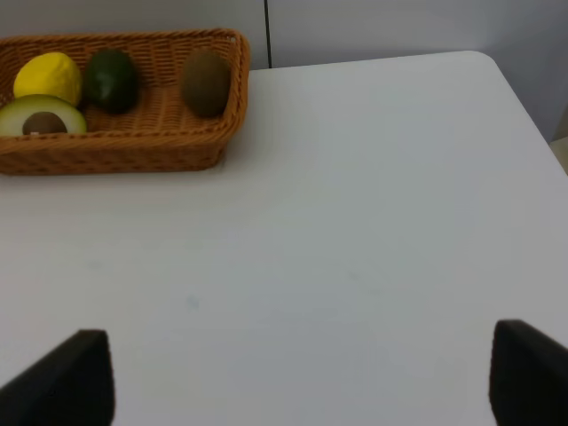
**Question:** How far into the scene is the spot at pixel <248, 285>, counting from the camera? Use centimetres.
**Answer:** ~44.7 centimetres

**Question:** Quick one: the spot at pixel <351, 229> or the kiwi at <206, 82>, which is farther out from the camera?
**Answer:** The kiwi at <206, 82>

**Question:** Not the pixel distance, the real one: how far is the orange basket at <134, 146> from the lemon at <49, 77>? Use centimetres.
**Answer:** ~15.3 centimetres

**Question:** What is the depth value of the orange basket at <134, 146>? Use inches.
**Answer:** ~19.0 inches

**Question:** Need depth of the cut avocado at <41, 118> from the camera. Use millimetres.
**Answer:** ~521 millimetres

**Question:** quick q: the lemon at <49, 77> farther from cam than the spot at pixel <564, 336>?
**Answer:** Yep

